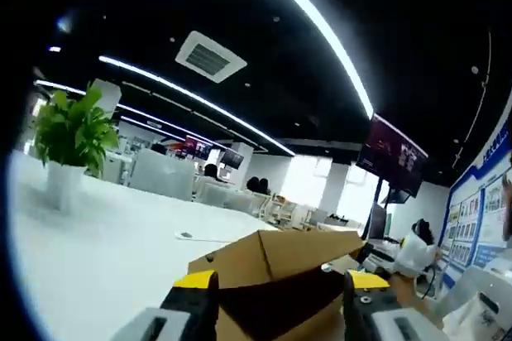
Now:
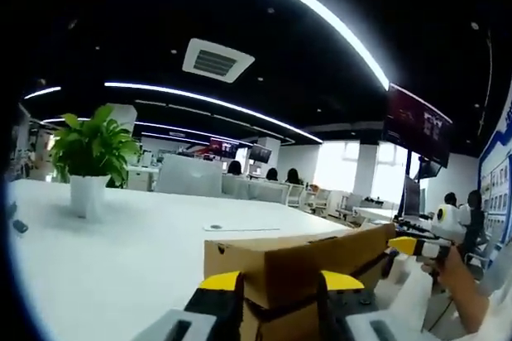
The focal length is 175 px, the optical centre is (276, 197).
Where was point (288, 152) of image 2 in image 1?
[259, 161]
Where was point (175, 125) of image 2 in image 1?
[155, 115]
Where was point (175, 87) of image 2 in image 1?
[164, 76]
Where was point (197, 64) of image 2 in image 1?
[190, 58]
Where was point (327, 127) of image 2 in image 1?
[302, 142]
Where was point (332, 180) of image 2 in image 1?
[299, 194]
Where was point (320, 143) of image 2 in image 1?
[292, 156]
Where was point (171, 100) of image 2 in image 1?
[156, 89]
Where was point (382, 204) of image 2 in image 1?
[347, 222]
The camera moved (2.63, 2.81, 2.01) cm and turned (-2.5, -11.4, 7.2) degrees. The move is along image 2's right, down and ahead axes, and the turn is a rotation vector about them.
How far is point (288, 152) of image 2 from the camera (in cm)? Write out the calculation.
Same point in image 1: (259, 161)
Lens distortion: small
Corrected for the turn = (259, 161) rotated by (2.5, 11.4, -7.2) degrees = (289, 153)
Disparity in x = 289 - 288 = 1 px, too small to triangulate
Depth by eye ≈ 609.6 cm
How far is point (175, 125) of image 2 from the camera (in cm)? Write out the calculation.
Same point in image 1: (155, 115)
Lens distortion: too large to triangulate
Depth by eye ≈ 496.4 cm
